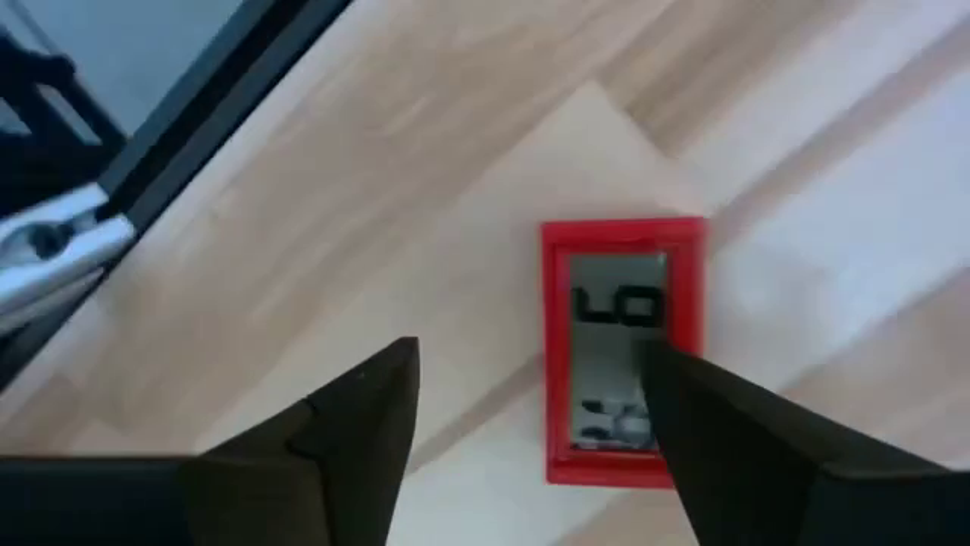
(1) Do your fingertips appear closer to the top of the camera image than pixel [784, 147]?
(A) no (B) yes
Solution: A
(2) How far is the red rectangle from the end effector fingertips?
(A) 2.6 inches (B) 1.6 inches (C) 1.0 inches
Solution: B
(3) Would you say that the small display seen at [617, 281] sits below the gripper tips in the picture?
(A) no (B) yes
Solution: A
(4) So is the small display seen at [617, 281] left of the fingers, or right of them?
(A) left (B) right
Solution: B
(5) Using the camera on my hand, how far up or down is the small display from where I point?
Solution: Up by 0.6 inches
